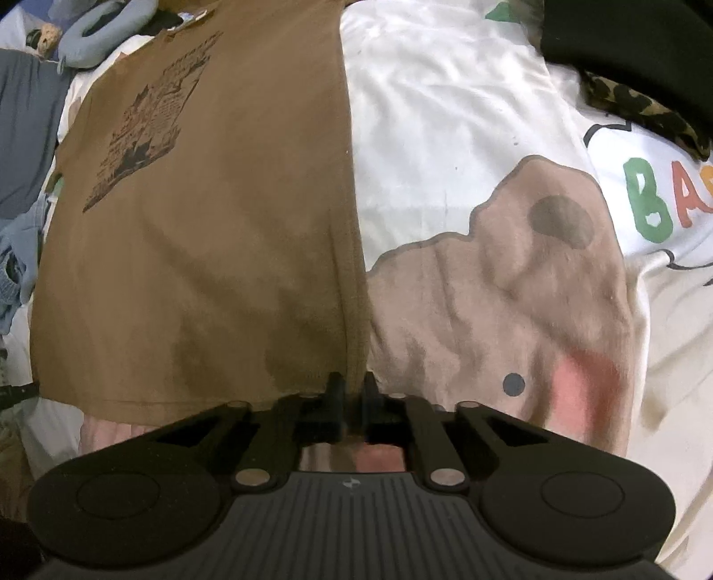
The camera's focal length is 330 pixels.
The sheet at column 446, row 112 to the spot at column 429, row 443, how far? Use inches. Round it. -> 7
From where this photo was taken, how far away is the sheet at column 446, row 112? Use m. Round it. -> 0.16
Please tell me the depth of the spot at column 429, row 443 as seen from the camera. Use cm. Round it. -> 7
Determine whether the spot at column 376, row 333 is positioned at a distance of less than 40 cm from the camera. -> Yep
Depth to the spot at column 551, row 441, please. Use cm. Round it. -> 6
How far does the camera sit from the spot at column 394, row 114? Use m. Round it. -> 0.18
